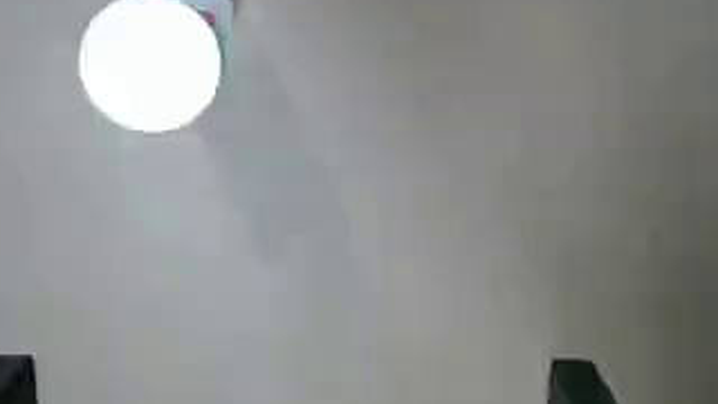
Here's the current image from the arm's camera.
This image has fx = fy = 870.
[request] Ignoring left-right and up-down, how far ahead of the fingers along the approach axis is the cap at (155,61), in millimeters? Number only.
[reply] 217
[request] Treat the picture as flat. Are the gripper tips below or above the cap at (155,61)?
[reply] below
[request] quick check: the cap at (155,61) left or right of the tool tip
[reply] left
